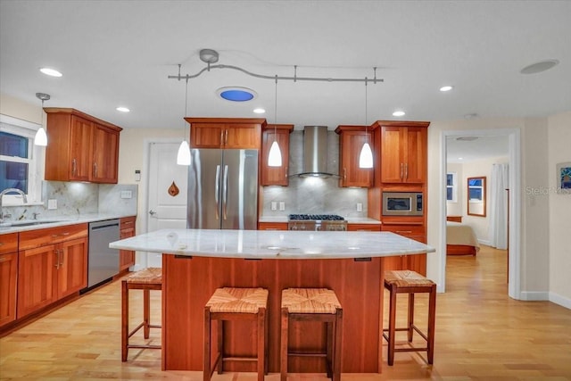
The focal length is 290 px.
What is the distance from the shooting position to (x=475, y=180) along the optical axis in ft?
26.2

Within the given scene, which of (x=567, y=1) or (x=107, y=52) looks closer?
(x=567, y=1)

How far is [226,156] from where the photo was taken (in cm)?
385

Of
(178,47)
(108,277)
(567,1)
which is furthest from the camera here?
(108,277)

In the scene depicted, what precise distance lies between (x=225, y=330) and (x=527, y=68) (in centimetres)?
300

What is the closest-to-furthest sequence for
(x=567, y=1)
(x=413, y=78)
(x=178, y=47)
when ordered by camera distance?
(x=567, y=1) → (x=178, y=47) → (x=413, y=78)

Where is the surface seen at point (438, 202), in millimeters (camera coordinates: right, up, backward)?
(2007, -164, -3842)

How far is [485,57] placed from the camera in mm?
2096

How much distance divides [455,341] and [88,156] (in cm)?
462

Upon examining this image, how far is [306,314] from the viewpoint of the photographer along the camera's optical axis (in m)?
1.65

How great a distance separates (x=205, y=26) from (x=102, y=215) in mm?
3413

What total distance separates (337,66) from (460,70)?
3.23 feet

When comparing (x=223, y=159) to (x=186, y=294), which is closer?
(x=186, y=294)

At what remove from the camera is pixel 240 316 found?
163 centimetres

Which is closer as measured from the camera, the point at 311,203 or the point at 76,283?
the point at 76,283

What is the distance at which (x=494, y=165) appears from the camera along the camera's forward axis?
718 cm

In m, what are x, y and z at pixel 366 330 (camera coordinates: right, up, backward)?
(0.57, -0.98, -2.06)

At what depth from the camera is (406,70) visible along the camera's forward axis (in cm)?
232

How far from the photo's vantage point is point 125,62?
2270mm

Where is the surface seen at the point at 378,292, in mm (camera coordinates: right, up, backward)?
(653, -713, -2053)

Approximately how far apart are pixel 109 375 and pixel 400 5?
2.92 meters

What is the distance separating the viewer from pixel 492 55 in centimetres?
207

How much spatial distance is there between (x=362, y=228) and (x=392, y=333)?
180cm
